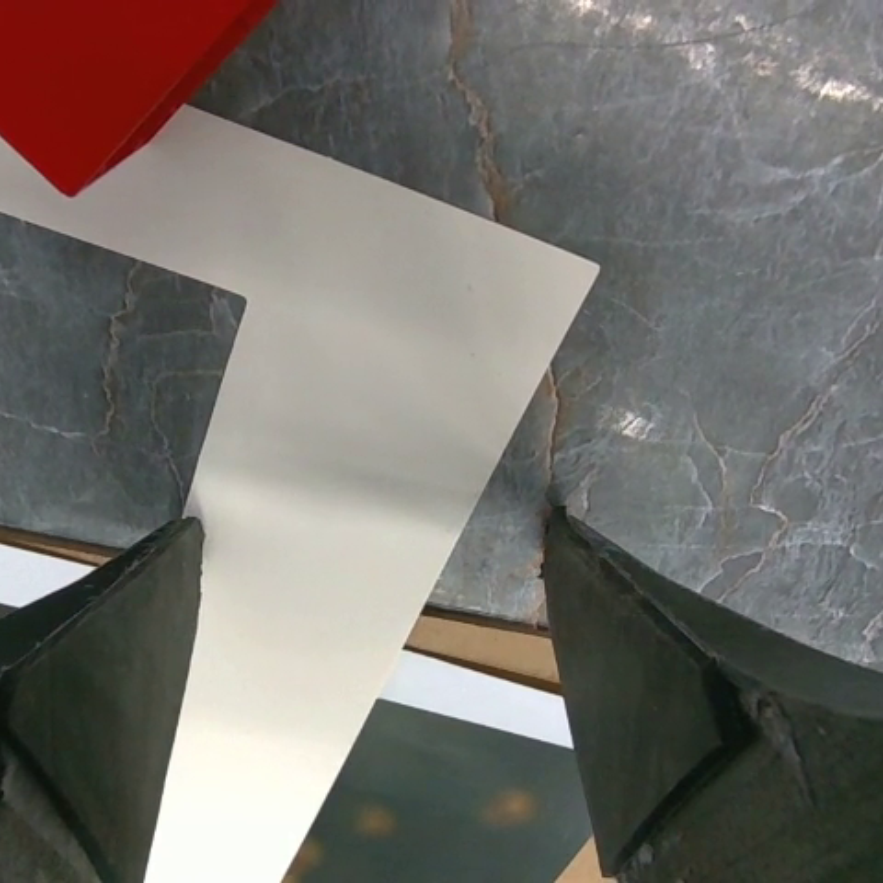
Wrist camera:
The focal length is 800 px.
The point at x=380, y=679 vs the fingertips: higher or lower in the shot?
Lower
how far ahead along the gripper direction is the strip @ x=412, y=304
Roughly 1.7 cm
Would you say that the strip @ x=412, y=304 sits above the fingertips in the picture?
Yes
